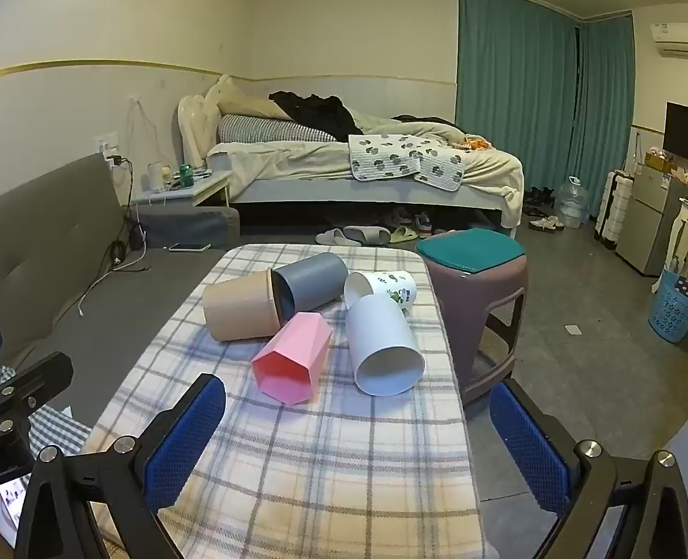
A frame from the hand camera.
Distance of the surface at (389,177) from the lens? I need it in feet. Digits only.
5.7

So how far away from us is the surface at (576,197) in this picture? I need it in feet. Digits only.
7.5

Is the surface at (312,177) further back in the scene than the surface at (337,395)? Write 1 for yes and 0 for no.
1

Tell me how far into the scene the surface at (596,259) sits, measured from the camera. I need it in feet. Digits only.
6.0

How far back is the surface at (481,173) relative to the surface at (371,403), as seen by the camera? I need it in feet. Digits only.
4.5

For the log: distance between the surface at (389,177) and the surface at (481,173)? I need it in feet. Digits only.
1.8

Using depth, how far is the surface at (576,197) from the surface at (312,177)? I need it in feet. Digits only.
7.8

